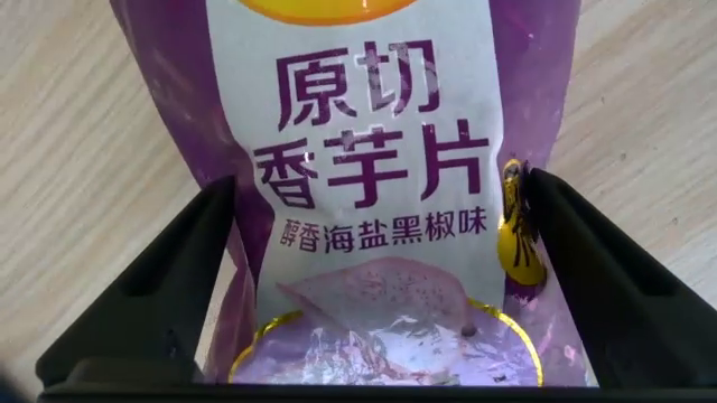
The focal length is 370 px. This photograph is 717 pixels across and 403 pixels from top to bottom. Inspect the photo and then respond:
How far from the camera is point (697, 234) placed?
0.16m

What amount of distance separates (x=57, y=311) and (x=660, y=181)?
0.30 meters

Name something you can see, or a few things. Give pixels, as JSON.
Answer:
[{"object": "chip bag", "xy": [371, 167]}]

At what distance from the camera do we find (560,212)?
0.10m

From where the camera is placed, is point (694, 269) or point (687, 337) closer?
point (687, 337)

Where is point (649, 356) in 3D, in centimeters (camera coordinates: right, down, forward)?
(5.6, 3.0, 6.9)

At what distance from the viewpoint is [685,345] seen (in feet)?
0.21

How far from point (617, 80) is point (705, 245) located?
0.09m

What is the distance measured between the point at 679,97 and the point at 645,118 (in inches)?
0.59

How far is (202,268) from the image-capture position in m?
0.10

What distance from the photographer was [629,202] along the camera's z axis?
162 mm

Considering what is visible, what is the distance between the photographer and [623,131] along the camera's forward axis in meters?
0.16

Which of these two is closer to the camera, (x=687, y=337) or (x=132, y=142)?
(x=687, y=337)

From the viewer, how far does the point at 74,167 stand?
174 mm

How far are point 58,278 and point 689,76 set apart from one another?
30.5 cm

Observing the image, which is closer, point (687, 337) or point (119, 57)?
point (687, 337)

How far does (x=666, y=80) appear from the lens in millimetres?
153

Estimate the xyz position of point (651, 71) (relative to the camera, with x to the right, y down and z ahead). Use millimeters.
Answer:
(124, -55, 153)
